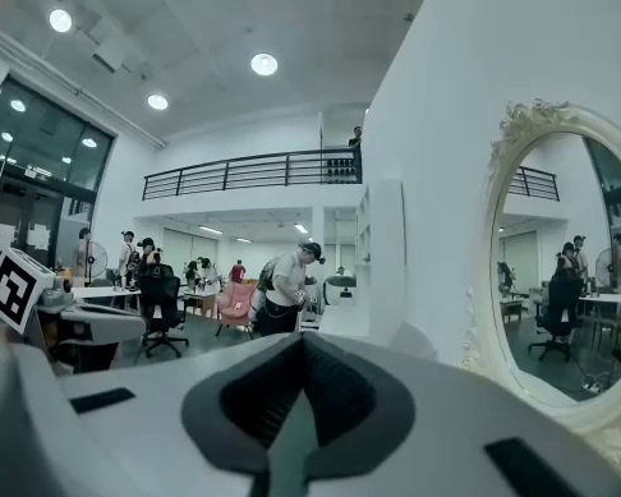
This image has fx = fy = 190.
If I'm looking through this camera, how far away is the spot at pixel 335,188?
Around 345.5 centimeters.

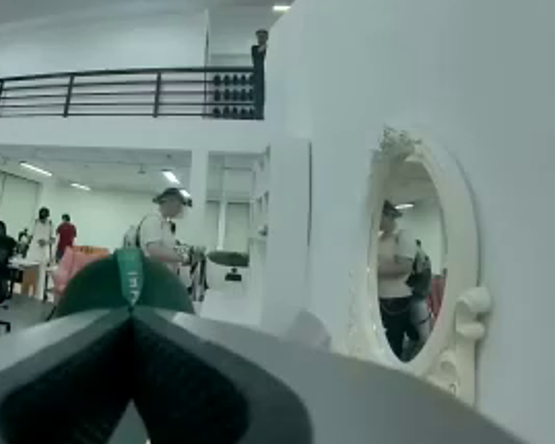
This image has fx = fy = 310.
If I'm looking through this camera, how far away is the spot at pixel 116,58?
Around 396.4 centimeters.

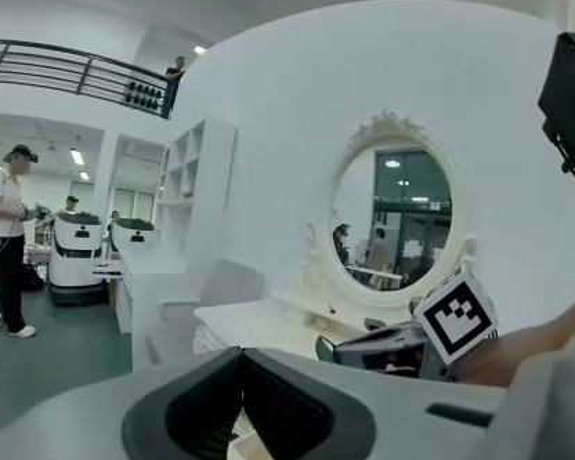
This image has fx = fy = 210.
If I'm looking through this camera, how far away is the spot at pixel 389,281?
Around 71.7 centimeters.

